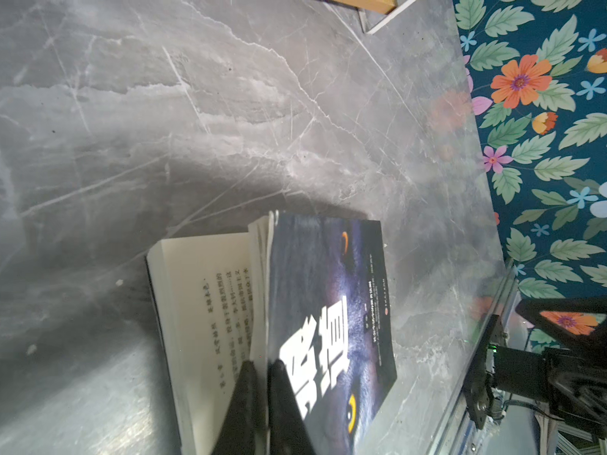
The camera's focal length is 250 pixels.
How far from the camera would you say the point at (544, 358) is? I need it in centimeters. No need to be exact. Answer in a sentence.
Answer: The depth of the point at (544, 358) is 42 centimeters.
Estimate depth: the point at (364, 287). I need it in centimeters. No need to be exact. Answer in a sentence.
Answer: From the lens, the point at (364, 287) is about 19 centimeters away.
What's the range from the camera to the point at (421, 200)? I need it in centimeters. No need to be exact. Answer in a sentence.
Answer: The point at (421, 200) sits 37 centimeters from the camera.
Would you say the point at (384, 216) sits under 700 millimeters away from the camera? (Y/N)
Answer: Y
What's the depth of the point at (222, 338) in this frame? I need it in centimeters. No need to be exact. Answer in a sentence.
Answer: In camera coordinates, the point at (222, 338) has a depth of 11 centimeters.
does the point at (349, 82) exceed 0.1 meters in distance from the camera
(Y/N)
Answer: Y
